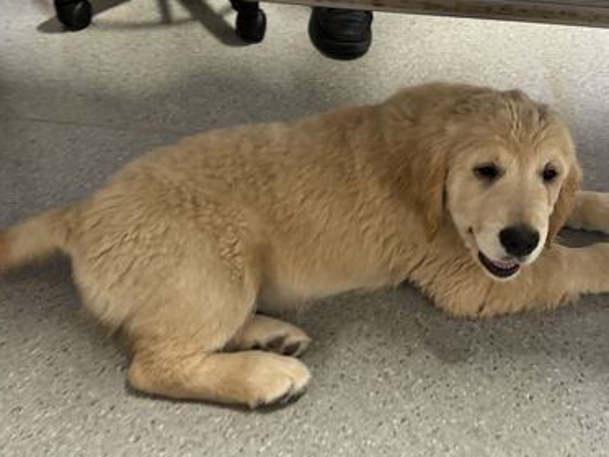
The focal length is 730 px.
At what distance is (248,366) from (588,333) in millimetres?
493

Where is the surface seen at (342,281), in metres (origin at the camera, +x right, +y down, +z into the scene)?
(0.05, 0.07, 1.02)

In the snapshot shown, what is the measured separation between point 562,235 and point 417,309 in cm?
30

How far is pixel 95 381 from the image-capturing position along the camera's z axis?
97 centimetres

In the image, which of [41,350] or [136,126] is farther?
[136,126]

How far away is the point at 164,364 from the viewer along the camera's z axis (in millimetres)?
913

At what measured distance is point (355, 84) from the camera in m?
1.55

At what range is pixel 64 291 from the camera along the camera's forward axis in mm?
1089

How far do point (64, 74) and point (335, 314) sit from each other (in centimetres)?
86

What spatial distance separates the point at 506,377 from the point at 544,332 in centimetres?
11

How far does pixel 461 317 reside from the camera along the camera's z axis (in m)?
1.06

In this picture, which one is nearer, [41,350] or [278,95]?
[41,350]

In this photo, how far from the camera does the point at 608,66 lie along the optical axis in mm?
1623

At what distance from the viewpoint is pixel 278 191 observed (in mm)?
955

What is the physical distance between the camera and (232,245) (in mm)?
935

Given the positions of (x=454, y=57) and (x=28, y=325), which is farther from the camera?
(x=454, y=57)

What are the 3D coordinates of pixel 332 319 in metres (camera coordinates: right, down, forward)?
(0.04, 0.13, 1.06)

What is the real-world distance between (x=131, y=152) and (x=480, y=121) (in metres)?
0.70

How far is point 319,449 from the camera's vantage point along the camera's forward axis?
89 centimetres

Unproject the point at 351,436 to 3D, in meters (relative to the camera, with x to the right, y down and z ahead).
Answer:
(0.06, 0.26, 0.91)

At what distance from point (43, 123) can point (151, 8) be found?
524mm
